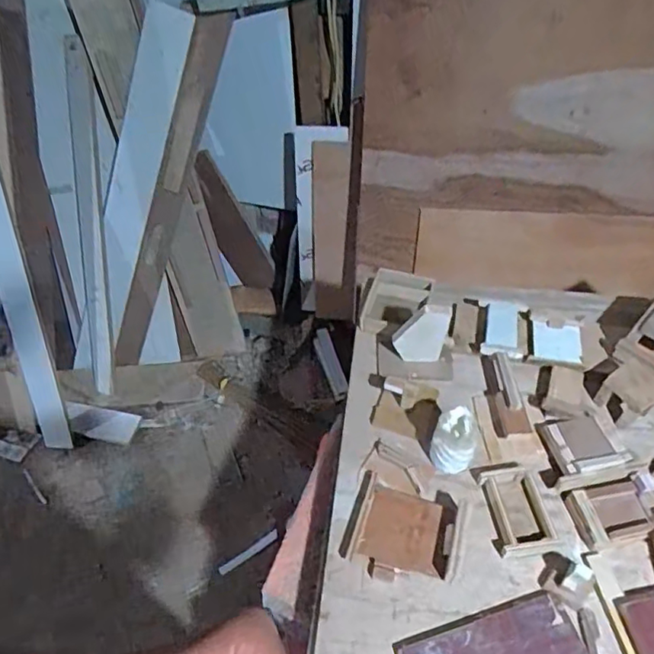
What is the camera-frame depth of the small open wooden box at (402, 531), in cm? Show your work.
Opposite edges: (346, 524), (457, 558)
True size across the line of sight ≈ 16.1 cm
Size in pixels = sqrt((457 - 346)^2 + (558 - 524)^2) = 116 px
Focal length ≈ 570 px
Depth = focal length * true size / size in pixels = 570 * 16.1 / 116 = 79.1 cm
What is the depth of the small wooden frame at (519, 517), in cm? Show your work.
Opposite edges: (505, 467), (529, 555)
True size across the line of sight ≈ 13.0 cm
Size in pixels = sqrt((529 - 505)^2 + (555 - 467)^2) = 91 px
Depth = focal length * true size / size in pixels = 570 * 13.0 / 91 = 81.4 cm
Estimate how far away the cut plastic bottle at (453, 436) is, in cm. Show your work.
Opposite edges: (463, 406), (444, 474)
True size across the line of sight ≈ 10.5 cm
Size in pixels = sqrt((463 - 444)^2 + (474 - 406)^2) = 71 px
Depth = focal length * true size / size in pixels = 570 * 10.5 / 71 = 84.3 cm
